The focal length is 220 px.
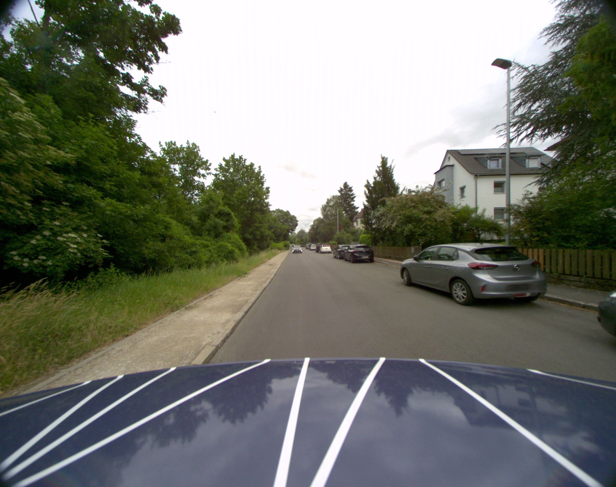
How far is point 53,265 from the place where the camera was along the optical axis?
4770mm

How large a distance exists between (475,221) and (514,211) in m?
14.0

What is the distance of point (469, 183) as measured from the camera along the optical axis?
79.4 ft

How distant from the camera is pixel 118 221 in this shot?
20.1ft

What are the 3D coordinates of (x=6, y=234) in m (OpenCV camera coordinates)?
(-6.93, -0.21, 5.11)

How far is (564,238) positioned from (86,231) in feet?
44.4

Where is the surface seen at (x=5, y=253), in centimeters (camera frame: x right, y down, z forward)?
(-602, 21, 442)

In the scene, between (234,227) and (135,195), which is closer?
(135,195)

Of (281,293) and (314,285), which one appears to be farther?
(314,285)

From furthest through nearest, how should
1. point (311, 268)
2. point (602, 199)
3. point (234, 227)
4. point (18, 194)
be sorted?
point (234, 227)
point (311, 268)
point (602, 199)
point (18, 194)

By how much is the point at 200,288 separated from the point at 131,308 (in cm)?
238

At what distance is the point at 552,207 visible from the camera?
7.37 meters

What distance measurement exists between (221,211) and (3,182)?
16.1 m

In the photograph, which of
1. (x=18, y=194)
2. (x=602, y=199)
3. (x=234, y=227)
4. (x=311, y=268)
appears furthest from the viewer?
(x=234, y=227)

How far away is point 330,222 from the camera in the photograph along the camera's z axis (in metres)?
68.2

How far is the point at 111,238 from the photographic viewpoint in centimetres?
802

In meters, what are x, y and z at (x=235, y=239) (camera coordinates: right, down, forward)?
(-6.29, -0.34, 19.39)

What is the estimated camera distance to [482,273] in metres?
4.75

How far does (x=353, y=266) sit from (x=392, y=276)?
5.04m

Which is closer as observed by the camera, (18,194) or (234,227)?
(18,194)

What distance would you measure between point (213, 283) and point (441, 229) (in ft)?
45.4

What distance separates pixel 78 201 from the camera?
17.6ft

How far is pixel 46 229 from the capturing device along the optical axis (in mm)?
4785
